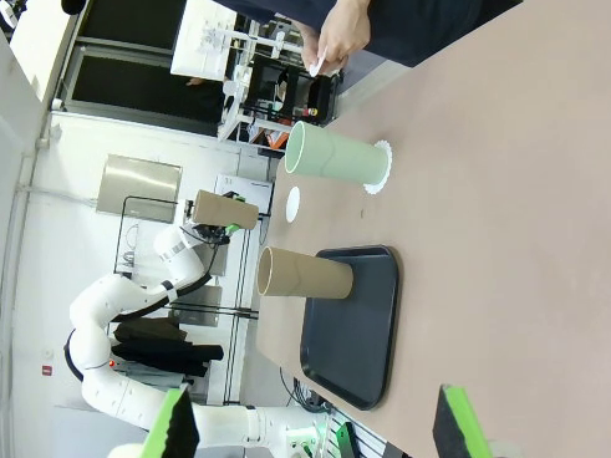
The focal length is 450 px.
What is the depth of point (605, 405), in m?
0.31
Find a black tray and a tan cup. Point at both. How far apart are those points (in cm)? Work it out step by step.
Black tray: pixel (347, 334), depth ≈ 78.9 cm
Tan cup: pixel (286, 274), depth ≈ 74.2 cm
Difference in the image plane ≈ 15.2 cm
Depth difference = 78.9 - 74.2 = 4.7 cm
Straight-line distance = √(difference in the image plane² + depth difference²) = √(15.2² + 4.7²) = 15.9 cm
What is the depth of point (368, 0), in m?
0.67
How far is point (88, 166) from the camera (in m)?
4.22
